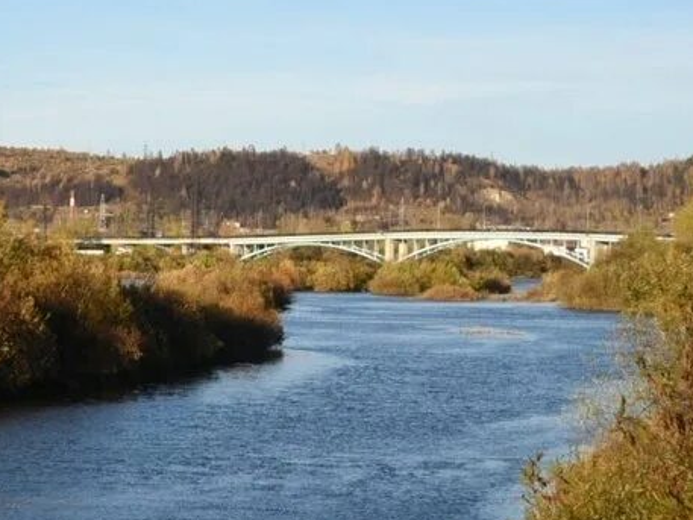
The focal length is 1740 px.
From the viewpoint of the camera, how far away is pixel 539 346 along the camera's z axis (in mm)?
63168

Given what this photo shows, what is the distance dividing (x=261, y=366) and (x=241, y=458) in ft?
73.7

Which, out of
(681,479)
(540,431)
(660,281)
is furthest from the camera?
(540,431)

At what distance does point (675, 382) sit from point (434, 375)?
38.6 metres

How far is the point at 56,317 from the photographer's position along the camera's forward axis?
146ft

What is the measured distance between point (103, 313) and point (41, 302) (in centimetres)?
290

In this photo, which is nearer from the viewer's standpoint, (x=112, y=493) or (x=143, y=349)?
(x=112, y=493)

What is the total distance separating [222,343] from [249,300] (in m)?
5.63

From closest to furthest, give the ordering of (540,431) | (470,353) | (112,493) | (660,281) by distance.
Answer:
1. (660,281)
2. (112,493)
3. (540,431)
4. (470,353)

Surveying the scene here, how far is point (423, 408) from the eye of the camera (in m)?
40.5

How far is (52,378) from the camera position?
4266 centimetres

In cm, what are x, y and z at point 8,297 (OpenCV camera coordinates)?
(-807, 92, 4107)

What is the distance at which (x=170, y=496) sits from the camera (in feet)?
85.6

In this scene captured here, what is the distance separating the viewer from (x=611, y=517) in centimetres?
1145

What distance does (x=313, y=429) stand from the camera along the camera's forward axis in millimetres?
35979

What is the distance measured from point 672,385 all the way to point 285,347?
1994 inches

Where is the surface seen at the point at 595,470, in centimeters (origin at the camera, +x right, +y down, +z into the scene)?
(201, 171, 1445)

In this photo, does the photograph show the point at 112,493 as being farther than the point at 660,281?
Yes

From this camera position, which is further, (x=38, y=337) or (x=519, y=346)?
(x=519, y=346)

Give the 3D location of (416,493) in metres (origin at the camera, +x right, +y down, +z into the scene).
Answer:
(1.05, 3.58, 27.01)

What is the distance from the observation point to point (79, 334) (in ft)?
147

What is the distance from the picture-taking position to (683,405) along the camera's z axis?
430 inches

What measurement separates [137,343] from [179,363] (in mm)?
4251
